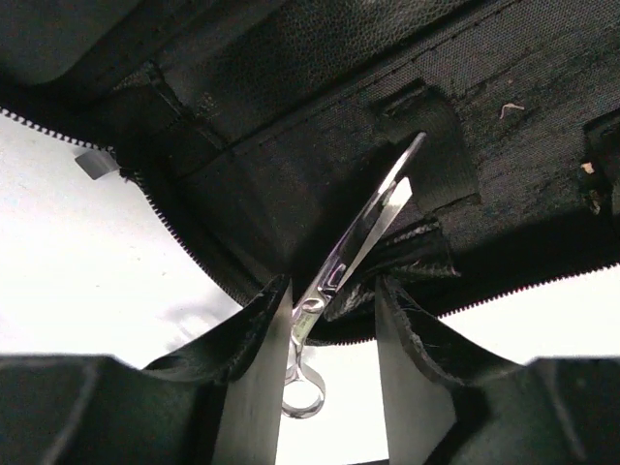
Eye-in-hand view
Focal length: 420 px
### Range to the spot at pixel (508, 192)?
I'd say 11.7 centimeters.

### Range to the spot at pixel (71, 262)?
I'd say 17.4 centimeters.

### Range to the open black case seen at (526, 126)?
I'd say 10.4 centimeters.

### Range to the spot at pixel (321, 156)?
I'd say 11.8 centimeters.

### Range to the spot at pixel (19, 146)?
I'd say 14.2 centimeters.

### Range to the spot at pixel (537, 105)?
I'd say 10.0 centimeters.

